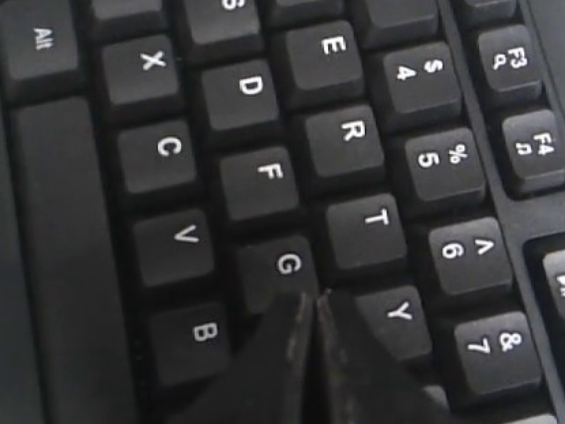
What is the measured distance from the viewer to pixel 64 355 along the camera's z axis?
0.131 meters

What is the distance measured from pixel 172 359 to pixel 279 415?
0.057m

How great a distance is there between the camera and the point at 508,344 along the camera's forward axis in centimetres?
12.7

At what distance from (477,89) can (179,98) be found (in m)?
0.062

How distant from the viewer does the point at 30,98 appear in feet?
0.462

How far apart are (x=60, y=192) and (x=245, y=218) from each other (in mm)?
37

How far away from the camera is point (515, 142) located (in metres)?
0.134

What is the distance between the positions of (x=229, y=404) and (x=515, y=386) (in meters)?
0.069

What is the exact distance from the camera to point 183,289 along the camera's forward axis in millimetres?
132

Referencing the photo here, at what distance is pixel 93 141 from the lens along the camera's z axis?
137 mm

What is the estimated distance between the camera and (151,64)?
5.46 inches

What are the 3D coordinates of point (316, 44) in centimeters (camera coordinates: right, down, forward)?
(0.7, -3.5, 13.9)

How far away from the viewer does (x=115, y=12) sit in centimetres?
14.1

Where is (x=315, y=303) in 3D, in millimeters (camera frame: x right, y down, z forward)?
(6, 15, 113)

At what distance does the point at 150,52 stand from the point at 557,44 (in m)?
0.086

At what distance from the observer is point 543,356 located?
0.424 ft

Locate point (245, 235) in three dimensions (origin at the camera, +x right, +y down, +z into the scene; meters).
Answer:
(-0.007, 0.005, 0.134)
